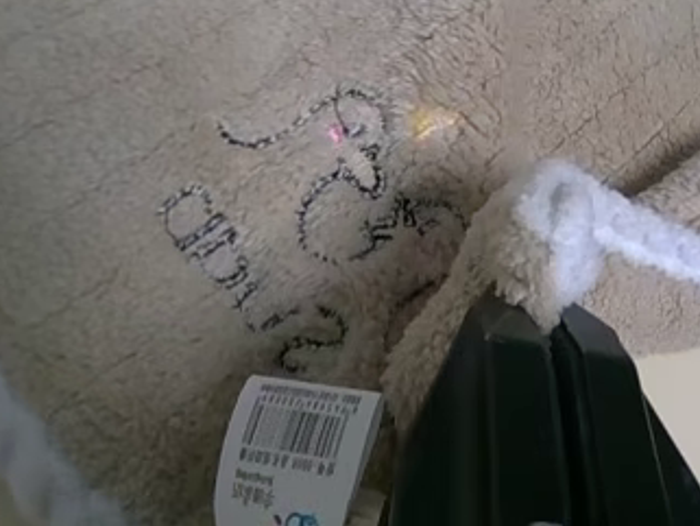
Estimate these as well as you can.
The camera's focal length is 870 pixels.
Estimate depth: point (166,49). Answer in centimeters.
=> 15.2 cm
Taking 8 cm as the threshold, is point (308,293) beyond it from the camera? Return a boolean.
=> True
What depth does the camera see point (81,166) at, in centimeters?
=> 14.6 cm
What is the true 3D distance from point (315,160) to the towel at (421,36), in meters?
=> 0.034 m
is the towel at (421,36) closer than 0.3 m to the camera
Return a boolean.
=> True
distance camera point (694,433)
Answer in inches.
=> 7.6 in
